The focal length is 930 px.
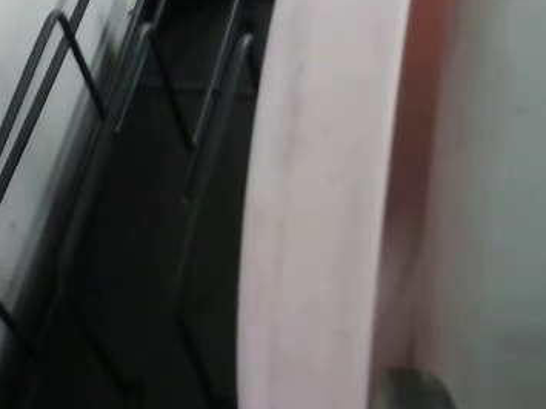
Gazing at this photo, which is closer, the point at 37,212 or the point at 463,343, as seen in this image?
the point at 463,343

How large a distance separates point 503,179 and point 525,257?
0.011 meters

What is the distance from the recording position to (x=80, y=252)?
0.330 meters

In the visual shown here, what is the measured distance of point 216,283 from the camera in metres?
0.320

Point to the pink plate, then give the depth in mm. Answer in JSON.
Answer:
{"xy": [332, 208], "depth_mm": 128}

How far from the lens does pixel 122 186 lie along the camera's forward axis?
1.129 ft

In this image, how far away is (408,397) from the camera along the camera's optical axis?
104mm

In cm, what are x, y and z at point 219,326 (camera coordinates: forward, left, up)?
(31.1, 1.8, -4.1)

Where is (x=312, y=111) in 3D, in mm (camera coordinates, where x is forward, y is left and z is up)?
(133, -6, 13)

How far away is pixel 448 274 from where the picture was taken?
0.135m

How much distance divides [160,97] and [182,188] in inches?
1.72

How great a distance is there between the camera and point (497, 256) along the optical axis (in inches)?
5.07

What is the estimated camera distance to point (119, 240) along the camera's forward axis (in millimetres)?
332

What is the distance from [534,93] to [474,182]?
0.047 feet

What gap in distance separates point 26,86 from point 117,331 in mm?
89

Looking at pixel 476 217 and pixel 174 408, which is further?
pixel 174 408

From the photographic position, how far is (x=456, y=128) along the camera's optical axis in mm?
137

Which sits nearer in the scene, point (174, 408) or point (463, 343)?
point (463, 343)
